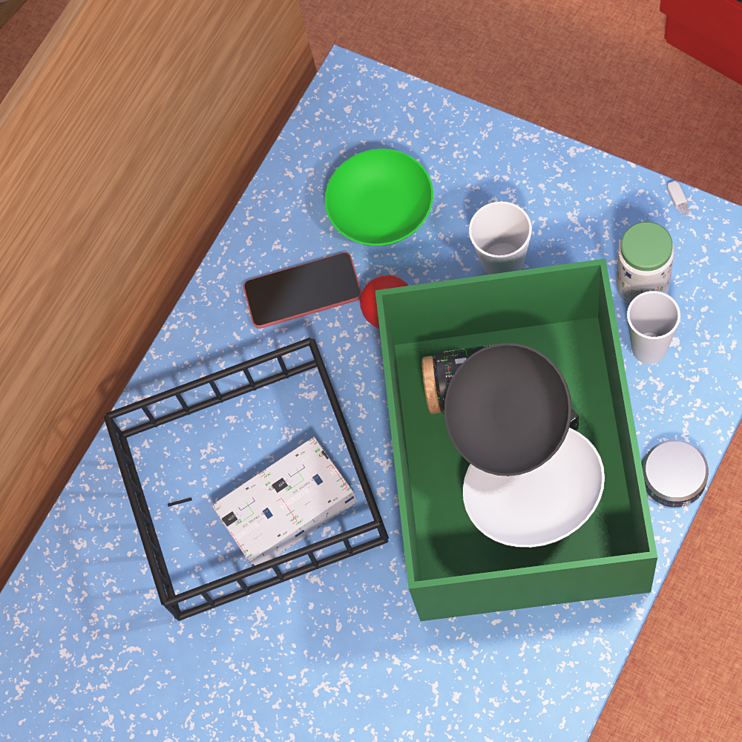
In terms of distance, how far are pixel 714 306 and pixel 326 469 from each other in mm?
581

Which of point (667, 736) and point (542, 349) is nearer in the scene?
point (542, 349)

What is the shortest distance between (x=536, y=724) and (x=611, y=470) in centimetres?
35.1

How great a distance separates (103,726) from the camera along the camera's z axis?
2.093 meters

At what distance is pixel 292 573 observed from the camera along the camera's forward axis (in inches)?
83.82

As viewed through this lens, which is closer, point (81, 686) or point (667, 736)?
point (81, 686)

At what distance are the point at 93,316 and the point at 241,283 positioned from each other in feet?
0.732

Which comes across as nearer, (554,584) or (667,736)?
(554,584)

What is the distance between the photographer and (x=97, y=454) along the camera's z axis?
2.237 meters

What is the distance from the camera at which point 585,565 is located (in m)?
1.928

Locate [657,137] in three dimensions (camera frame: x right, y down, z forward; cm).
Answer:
(59.0, -48.0, 331.4)

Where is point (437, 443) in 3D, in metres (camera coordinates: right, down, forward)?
(0.090, 0.098, 2.184)

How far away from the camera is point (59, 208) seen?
2.011 m

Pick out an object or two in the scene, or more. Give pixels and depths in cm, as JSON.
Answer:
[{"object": "cup", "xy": [501, 237], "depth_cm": 227.2}, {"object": "phone", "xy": [302, 290], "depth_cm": 228.7}]

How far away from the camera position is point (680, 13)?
318.4 cm

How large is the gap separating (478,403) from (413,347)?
0.196m

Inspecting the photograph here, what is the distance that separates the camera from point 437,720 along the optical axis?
2048 millimetres

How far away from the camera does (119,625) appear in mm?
2142
